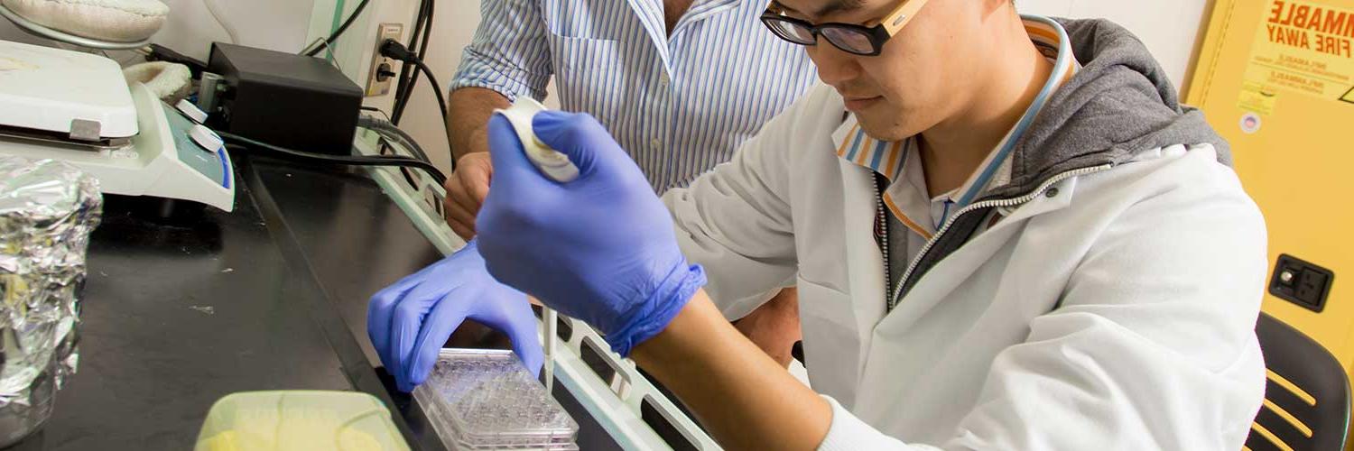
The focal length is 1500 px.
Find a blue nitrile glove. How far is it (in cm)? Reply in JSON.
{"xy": [584, 234], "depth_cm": 90.5}
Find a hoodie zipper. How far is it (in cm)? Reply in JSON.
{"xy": [979, 207], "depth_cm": 113.4}
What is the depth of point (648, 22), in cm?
150.8
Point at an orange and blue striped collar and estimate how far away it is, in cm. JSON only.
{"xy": [998, 159], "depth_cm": 117.3}
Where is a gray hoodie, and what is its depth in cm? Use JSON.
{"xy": [1089, 124], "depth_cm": 108.5}
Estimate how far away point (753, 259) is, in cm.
142.2
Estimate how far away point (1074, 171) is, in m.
1.073
